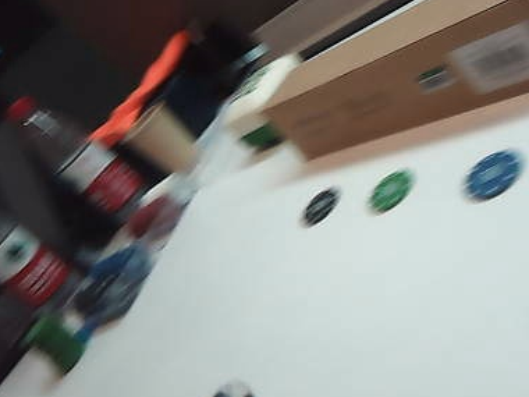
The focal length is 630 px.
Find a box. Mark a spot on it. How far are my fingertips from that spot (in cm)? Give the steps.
Where the fingertips would meet: at (234, 395), depth ≈ 9.6 cm
Box: at (512, 31), depth ≈ 39.2 cm
Ahead = object depth - fingertip depth = 39.2 - 9.6 = 29.6 cm
Right of the fingertips ≈ 14.4 cm
Down from the fingertips ≈ -10.9 cm
Total distance = sqrt(ahead^2 + right^2 + down^2) = sqrt(29.6^2 + 14.4^2 + (-10.9)^2) = 34.7 cm
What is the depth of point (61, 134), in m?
0.833
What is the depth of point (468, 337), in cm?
30.4
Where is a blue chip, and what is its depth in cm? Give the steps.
Position in the image: (494, 174)
Edge pixels: (468, 192), (520, 157)
Span in the image = sqrt((520 - 468)^2 + (192 - 157)^2) = 63 px
Physical span ≈ 3.6 cm
Distance from the camera = focal length * physical span / span in the image = 630 * 3.6 / 63 = 36.0 cm
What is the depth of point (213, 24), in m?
1.054
